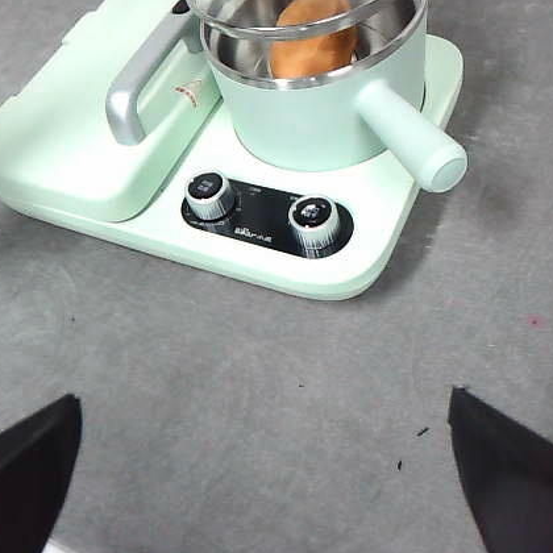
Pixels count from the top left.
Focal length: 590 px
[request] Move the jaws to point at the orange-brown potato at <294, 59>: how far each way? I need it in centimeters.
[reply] right: 2.0, up: 5.9
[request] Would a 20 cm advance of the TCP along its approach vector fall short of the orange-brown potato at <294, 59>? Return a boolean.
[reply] true
